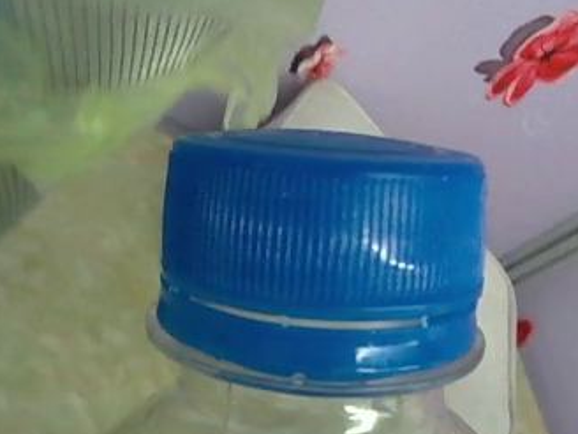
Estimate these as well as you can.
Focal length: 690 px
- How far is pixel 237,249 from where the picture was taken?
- 71mm
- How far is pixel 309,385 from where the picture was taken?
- 70mm
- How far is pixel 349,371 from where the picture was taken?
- 69mm
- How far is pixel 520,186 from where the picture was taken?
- 737mm
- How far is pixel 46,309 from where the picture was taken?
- 369mm
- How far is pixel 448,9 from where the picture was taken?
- 528mm
